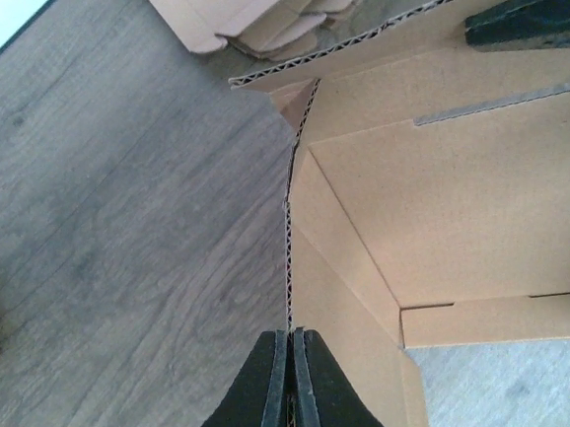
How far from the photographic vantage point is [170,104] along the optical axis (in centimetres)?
39.2

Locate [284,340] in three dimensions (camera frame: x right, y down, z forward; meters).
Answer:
(0.000, 0.028, 0.086)

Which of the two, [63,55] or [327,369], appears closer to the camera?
[327,369]

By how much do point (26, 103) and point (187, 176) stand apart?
0.22 metres

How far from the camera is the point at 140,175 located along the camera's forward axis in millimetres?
380

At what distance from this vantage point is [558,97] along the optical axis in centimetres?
12.5

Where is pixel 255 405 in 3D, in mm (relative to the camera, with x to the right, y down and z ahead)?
(-5, 30, 60)

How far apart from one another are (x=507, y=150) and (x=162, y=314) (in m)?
0.30

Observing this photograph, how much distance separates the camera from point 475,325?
0.26m

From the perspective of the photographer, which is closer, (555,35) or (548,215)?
(555,35)

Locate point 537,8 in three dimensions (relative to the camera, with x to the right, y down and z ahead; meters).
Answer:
(0.050, -0.041, 0.075)

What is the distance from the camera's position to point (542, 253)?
0.683ft

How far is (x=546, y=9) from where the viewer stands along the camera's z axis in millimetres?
74

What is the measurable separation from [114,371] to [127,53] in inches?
12.73

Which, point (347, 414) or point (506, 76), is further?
point (506, 76)

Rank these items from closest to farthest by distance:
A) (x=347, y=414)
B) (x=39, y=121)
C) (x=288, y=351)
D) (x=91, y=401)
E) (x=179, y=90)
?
(x=347, y=414) < (x=288, y=351) < (x=91, y=401) < (x=179, y=90) < (x=39, y=121)

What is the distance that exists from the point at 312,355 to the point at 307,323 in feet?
0.14

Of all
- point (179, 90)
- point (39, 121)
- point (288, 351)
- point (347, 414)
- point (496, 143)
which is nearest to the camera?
point (347, 414)

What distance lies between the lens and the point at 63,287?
1.205 ft

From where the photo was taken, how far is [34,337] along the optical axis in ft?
1.19

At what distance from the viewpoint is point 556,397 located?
0.896 ft

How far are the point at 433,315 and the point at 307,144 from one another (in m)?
0.19

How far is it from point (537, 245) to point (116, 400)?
0.34 m
